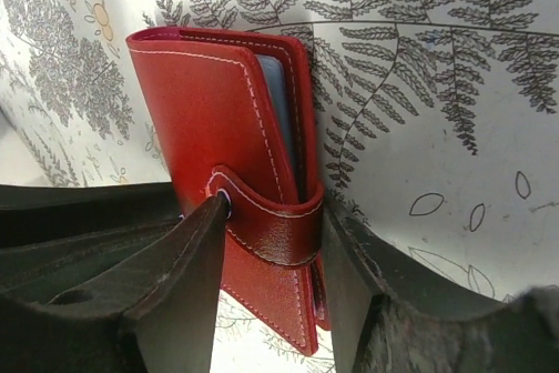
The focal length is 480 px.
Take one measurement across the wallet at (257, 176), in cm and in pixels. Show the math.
True size ≈ 10.8 cm
Edges: (210, 28), (313, 352)
Size in the image = √((313 - 210)² + (352 - 28)²) = 340 px
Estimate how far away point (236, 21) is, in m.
0.146
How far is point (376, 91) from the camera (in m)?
0.121
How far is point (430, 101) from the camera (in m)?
0.111
